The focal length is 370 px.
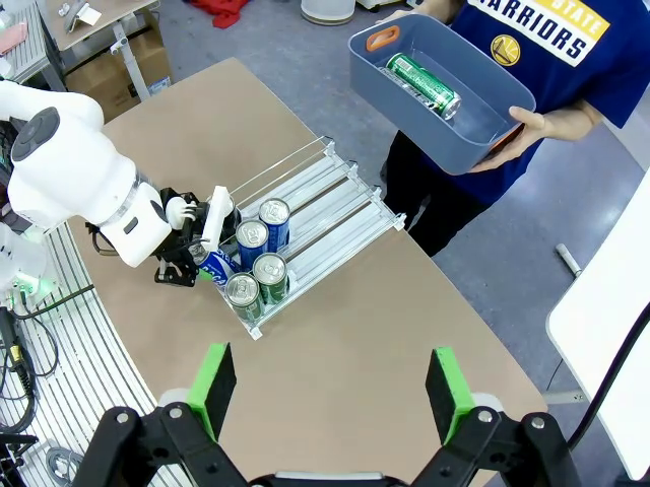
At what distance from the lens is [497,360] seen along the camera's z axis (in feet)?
2.151

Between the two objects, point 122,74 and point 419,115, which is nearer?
point 419,115

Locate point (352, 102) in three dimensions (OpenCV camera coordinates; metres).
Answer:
(0.166, -0.875, 2.016)

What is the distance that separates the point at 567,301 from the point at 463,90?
1.775ft

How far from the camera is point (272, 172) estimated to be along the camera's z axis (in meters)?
0.775

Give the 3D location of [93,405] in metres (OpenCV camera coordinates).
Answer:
(-0.534, 0.355, 0.675)

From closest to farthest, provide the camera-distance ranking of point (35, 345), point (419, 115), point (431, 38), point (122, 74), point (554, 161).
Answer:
point (419, 115), point (431, 38), point (35, 345), point (122, 74), point (554, 161)

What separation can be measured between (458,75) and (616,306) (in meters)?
0.718

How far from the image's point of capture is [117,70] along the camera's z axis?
5.119 ft

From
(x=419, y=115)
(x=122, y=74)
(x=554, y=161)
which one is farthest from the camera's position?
(x=554, y=161)

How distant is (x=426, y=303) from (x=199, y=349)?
0.439 metres

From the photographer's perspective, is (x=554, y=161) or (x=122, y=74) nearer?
(x=122, y=74)

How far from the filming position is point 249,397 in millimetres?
603

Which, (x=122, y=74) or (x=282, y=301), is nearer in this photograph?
(x=282, y=301)

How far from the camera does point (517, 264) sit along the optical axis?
176.5cm

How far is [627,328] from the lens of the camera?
71.0 cm

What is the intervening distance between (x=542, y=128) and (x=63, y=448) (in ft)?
3.872

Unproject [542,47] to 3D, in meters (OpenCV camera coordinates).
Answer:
(0.369, -0.347, 0.468)

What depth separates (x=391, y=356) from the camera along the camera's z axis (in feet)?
2.126

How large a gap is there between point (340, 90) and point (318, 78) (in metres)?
0.163

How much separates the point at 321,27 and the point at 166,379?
247.0 cm

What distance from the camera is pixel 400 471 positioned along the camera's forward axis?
568mm

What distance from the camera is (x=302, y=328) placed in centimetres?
65.7
